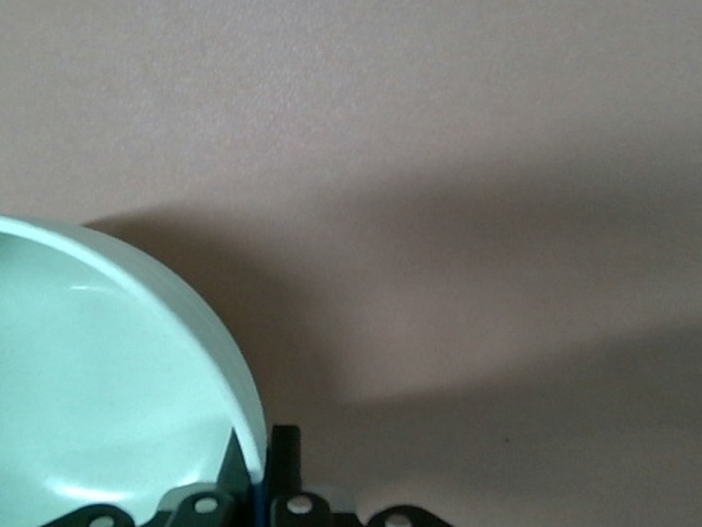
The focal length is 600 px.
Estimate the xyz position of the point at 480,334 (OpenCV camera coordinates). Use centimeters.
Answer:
(3.8, 2.1, 17.9)

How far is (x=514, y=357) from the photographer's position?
0.180m

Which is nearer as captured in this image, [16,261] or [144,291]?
[144,291]

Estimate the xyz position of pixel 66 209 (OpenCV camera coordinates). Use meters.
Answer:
(-0.092, -0.018, 0.186)

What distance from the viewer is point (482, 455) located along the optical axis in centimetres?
18.7

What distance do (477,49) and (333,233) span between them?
0.066 meters

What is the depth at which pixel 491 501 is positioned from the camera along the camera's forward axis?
0.621ft

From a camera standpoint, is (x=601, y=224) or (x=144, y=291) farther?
(x=601, y=224)

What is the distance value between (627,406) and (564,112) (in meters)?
0.087

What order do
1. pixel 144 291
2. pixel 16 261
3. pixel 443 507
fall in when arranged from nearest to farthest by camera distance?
pixel 144 291
pixel 16 261
pixel 443 507

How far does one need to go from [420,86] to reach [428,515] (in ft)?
0.364

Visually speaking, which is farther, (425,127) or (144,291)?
(425,127)

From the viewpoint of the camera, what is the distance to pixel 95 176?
18.2cm

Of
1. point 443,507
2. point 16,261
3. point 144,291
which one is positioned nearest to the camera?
point 144,291

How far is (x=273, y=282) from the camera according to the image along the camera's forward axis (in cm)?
18.3

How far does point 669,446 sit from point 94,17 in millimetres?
214

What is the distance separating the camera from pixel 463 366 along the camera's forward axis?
0.182 meters

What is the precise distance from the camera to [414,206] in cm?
17.4

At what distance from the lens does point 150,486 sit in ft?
0.615

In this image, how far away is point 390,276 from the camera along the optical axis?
0.587 feet

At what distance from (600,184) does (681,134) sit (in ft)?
0.078

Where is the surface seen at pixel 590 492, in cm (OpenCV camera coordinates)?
(7.2, 6.9, 18.5)

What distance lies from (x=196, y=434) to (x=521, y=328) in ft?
0.342
